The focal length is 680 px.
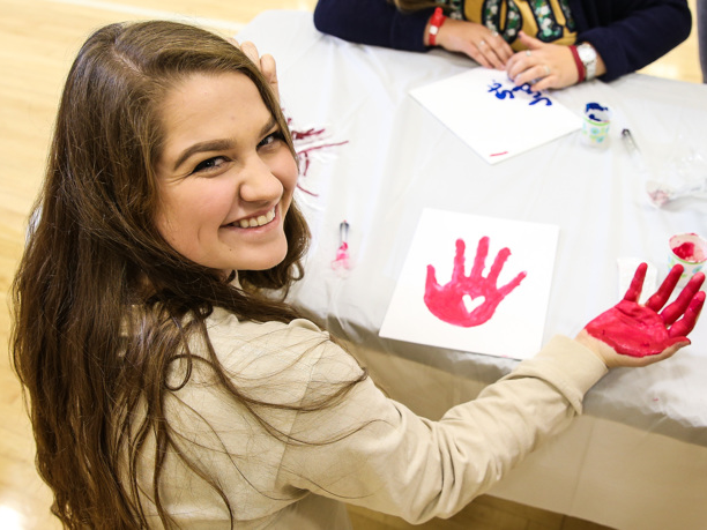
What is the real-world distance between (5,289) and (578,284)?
170cm

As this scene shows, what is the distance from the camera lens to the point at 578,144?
1311 mm

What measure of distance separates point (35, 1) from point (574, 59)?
9.65 feet

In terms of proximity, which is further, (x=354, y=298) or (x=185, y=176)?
(x=354, y=298)

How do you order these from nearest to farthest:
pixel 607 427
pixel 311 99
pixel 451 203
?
1. pixel 607 427
2. pixel 451 203
3. pixel 311 99

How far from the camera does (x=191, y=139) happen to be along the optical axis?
2.48ft

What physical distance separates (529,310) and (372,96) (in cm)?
64

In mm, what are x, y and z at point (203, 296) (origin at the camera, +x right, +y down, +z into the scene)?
(-184, 38, 846)

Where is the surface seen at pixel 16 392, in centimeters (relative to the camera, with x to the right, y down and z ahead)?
(-87, 33, 179)

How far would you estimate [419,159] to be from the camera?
130 centimetres

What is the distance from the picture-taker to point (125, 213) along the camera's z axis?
77cm

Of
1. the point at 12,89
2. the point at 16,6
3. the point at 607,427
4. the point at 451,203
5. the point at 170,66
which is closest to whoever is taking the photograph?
the point at 170,66

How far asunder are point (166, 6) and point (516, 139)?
8.52 ft

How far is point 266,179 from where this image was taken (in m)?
0.81

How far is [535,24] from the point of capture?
60.1 inches

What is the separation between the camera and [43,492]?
1.60m

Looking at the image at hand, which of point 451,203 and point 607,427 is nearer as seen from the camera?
point 607,427

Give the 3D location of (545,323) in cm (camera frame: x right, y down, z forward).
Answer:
(29, 9, 103)

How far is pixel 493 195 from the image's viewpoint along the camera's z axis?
1.22 metres

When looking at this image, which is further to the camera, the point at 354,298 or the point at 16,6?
the point at 16,6

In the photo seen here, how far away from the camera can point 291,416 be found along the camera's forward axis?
28.9 inches

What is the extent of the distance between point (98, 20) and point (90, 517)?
9.40ft

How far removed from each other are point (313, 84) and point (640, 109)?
27.0 inches
